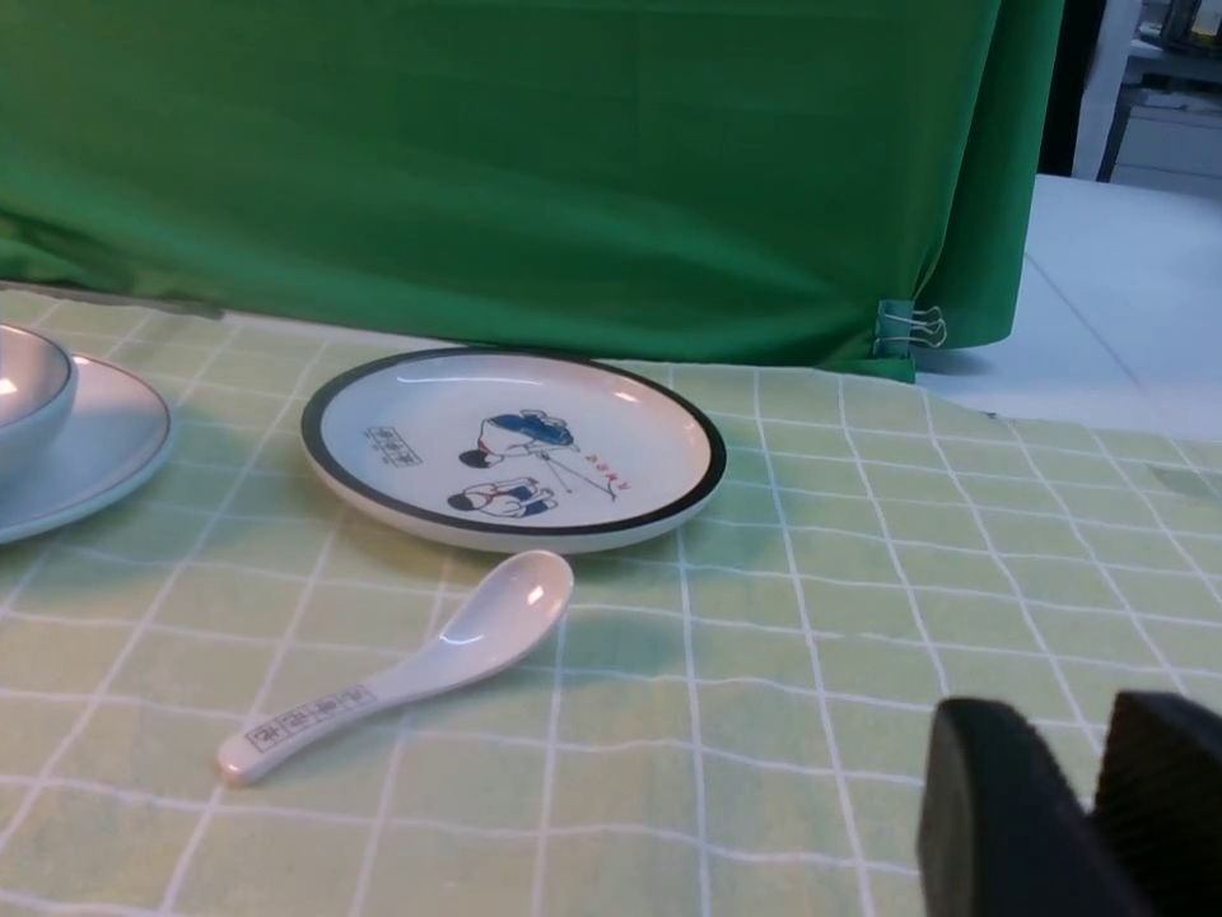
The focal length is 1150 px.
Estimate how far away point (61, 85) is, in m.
0.60
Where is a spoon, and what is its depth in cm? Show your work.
Location: (511, 613)
Edge pixels: (239, 785), (572, 572)
Size in the image = sqrt((572 - 239)^2 + (785 - 572)^2) = 395 px
Physical size: about 13.4 cm
Depth = focal length * physical size / size in the image = 1150 * 13.4 / 395 = 39.0 cm
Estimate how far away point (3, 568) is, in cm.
42.3
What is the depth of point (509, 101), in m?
0.60
